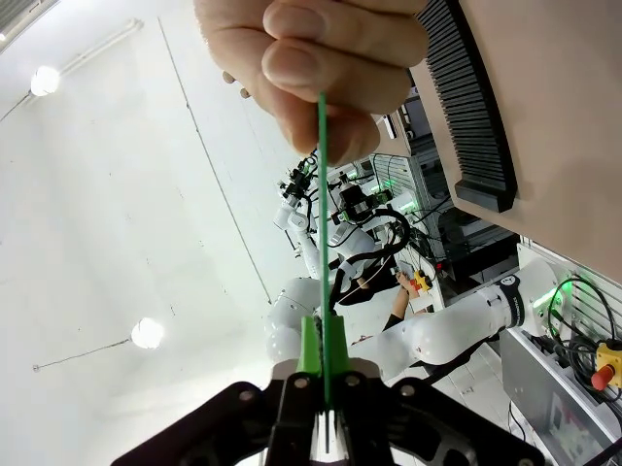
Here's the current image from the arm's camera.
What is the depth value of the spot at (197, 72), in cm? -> Close to 436.9 cm.
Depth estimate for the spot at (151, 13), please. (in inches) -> Roughly 154.8 in from the viewpoint.
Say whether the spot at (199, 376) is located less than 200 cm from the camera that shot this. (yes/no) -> No
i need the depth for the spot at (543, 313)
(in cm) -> Close to 69.2 cm.
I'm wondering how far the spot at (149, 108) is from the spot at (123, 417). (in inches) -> Looks like 177.6 in.
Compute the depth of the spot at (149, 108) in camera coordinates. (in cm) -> It's about 443.5 cm away.
